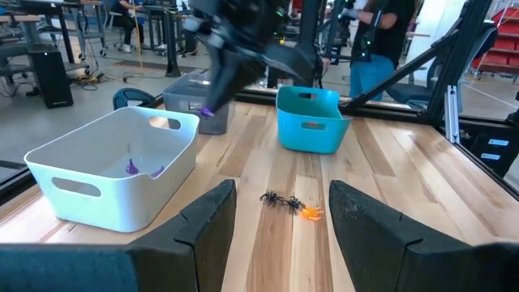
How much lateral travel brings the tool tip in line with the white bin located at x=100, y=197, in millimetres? 181 mm left
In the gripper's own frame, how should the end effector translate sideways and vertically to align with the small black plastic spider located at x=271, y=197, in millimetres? 3 mm right / 142 mm down
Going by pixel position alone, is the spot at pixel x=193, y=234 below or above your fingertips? below
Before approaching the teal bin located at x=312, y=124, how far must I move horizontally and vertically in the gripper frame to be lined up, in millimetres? 83 mm right / 69 mm down
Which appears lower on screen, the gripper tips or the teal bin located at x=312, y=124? the gripper tips
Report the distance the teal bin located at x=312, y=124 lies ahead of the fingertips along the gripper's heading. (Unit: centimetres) roughly 37.6 cm
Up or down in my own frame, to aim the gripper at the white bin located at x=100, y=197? down
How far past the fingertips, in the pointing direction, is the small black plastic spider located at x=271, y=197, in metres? roughly 0.239 m
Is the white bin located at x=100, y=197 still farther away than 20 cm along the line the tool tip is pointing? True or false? false
